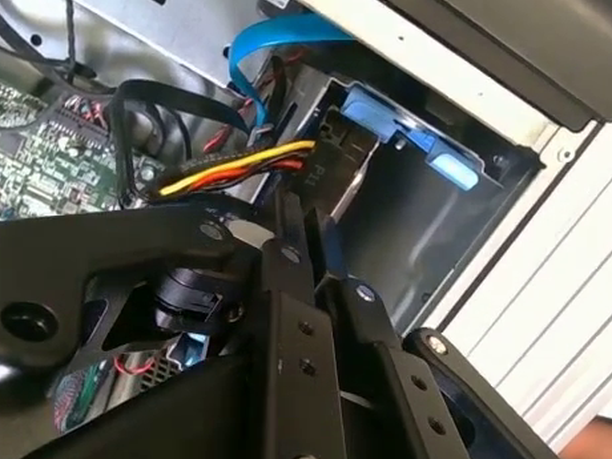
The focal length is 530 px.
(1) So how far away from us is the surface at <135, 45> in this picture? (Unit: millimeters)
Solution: Roughly 277 millimeters.
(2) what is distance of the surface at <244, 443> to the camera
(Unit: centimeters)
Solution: Approximately 7.1 centimeters.
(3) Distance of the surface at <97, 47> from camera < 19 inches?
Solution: yes
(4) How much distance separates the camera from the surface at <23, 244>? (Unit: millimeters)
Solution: Roughly 78 millimeters from the viewpoint.
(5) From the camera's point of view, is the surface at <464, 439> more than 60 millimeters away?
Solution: yes
